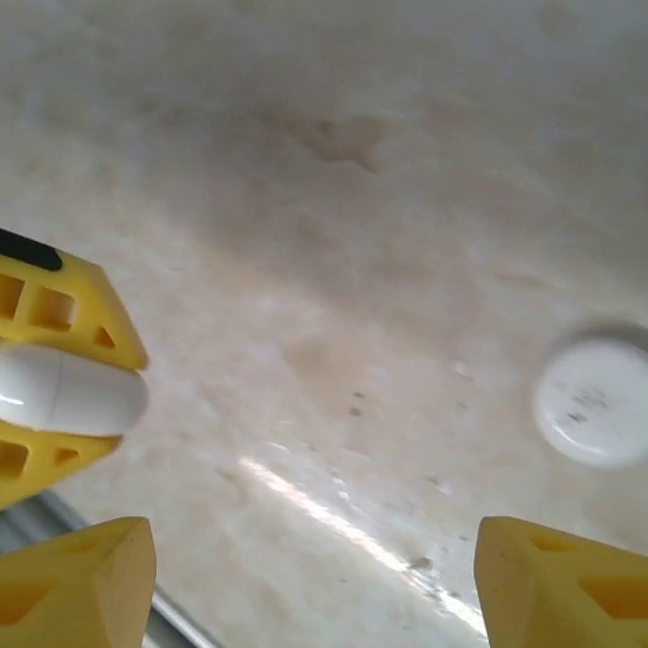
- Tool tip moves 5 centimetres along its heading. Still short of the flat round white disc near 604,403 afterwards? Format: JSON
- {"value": true}
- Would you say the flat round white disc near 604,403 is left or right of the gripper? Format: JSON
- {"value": "right"}
